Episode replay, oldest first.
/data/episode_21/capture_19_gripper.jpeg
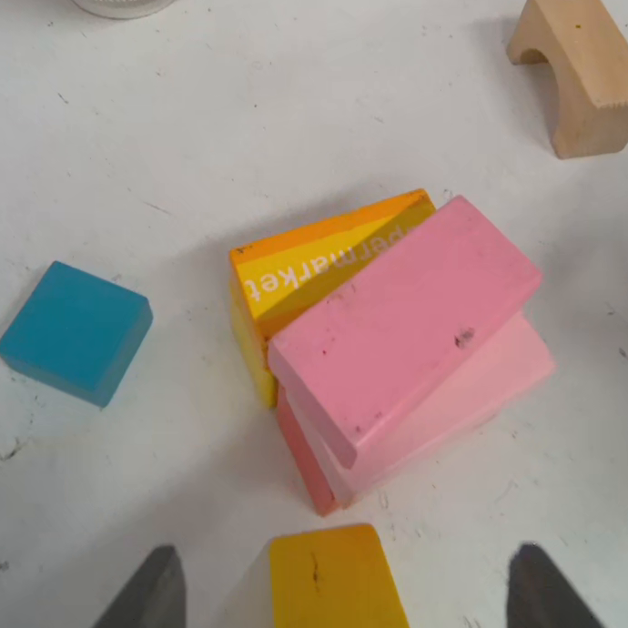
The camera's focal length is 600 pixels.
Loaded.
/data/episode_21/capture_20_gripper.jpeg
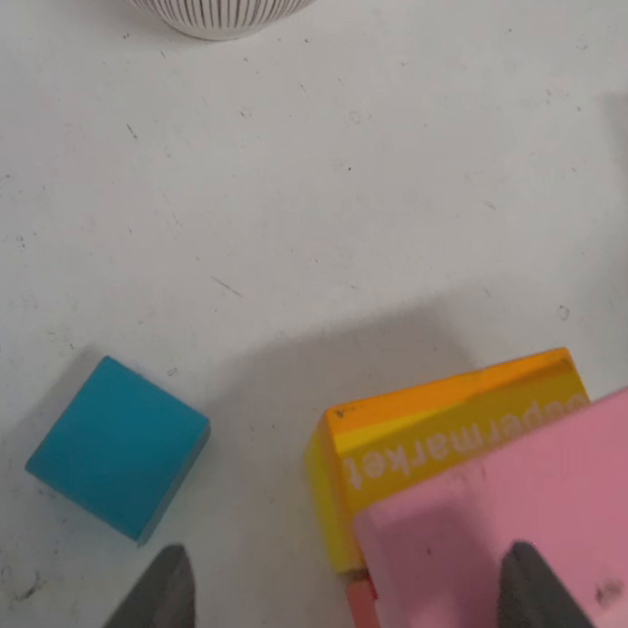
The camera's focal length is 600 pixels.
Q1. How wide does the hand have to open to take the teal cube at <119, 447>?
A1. Approx. 1.2 inches.

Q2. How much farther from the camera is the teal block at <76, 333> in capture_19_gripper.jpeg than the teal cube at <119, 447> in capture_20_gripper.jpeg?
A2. 1.2 inches.

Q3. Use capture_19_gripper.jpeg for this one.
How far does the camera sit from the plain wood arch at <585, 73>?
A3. Approx. 9.0 inches.

